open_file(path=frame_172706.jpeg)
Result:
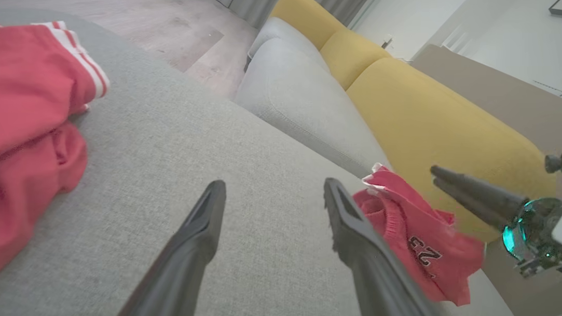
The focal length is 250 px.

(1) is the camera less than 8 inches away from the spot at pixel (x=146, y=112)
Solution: nope
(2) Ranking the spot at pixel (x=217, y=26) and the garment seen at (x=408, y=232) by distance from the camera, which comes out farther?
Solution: Between the spot at pixel (x=217, y=26) and the garment seen at (x=408, y=232), the object deeper in the scene is the spot at pixel (x=217, y=26).
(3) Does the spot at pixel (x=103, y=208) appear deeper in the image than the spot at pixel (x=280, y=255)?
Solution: nope
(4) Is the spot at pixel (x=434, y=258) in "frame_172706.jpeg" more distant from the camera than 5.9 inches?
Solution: yep
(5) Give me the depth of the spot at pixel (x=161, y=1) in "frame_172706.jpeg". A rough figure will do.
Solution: The range from the camera to the spot at pixel (x=161, y=1) in "frame_172706.jpeg" is 72 inches.
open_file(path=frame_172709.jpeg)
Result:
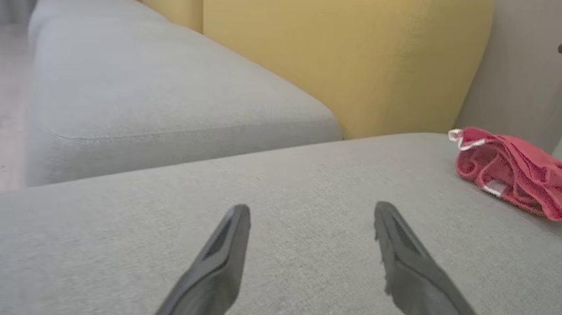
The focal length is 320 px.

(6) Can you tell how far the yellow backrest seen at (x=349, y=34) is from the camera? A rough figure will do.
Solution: The distance from the camera to the yellow backrest seen at (x=349, y=34) is 29 inches.
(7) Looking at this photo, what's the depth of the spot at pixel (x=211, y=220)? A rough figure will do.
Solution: The camera sees the spot at pixel (x=211, y=220) at a depth of 10 inches.
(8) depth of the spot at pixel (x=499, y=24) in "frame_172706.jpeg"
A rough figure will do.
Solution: The distance from the camera to the spot at pixel (x=499, y=24) in "frame_172706.jpeg" comes out to 64 inches.
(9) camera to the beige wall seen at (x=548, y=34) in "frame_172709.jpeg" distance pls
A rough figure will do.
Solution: The distance between the lens and the beige wall seen at (x=548, y=34) in "frame_172709.jpeg" is 26 inches.
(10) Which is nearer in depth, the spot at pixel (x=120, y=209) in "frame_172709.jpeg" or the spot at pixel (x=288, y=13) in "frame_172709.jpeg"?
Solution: Between the spot at pixel (x=120, y=209) in "frame_172709.jpeg" and the spot at pixel (x=288, y=13) in "frame_172709.jpeg", the lens is nearest to the spot at pixel (x=120, y=209) in "frame_172709.jpeg".
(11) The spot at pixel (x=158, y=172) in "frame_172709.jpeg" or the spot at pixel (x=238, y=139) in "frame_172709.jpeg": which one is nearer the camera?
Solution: Of the spot at pixel (x=158, y=172) in "frame_172709.jpeg" and the spot at pixel (x=238, y=139) in "frame_172709.jpeg", the shallower in depth is the spot at pixel (x=158, y=172) in "frame_172709.jpeg".
